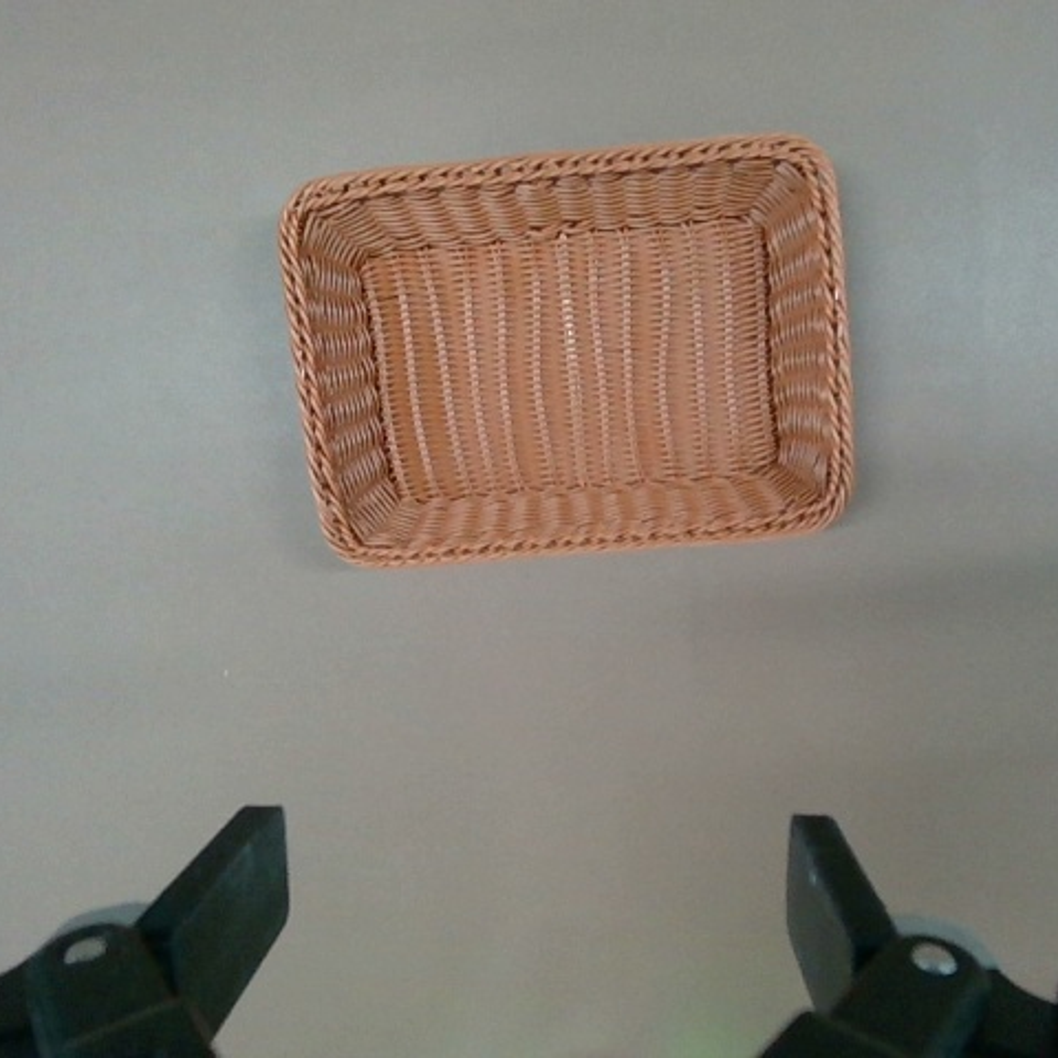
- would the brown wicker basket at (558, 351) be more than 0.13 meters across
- Yes
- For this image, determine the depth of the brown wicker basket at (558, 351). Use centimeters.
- Somewhere near 58.7 centimeters.
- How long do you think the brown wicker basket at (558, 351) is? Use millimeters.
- I'd put the brown wicker basket at (558, 351) at 343 millimeters.
